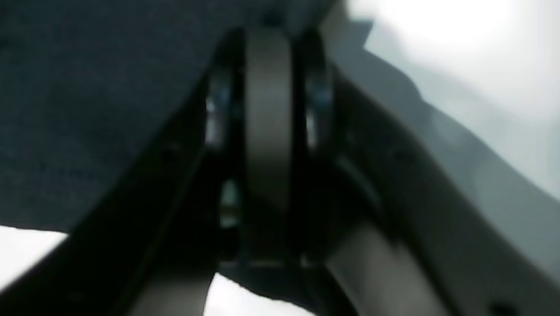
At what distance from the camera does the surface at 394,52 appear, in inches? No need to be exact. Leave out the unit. 5
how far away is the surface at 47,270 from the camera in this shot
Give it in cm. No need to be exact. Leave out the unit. 6
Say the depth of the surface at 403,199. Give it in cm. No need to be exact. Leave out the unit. 8
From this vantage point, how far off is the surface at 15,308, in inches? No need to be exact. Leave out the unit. 2
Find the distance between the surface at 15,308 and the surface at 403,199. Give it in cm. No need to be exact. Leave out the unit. 5
